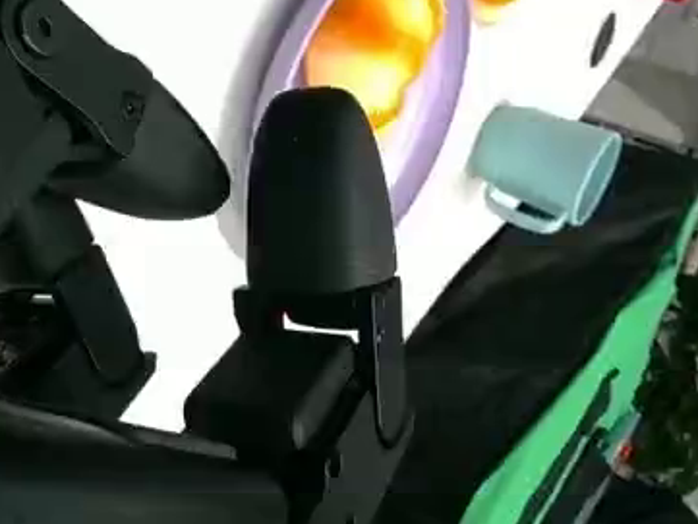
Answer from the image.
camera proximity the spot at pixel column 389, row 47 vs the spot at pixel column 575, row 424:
spot at pixel column 389, row 47
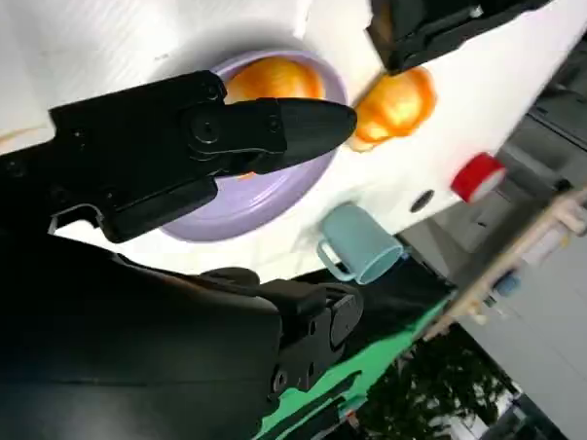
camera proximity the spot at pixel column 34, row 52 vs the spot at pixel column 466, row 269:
spot at pixel column 34, row 52
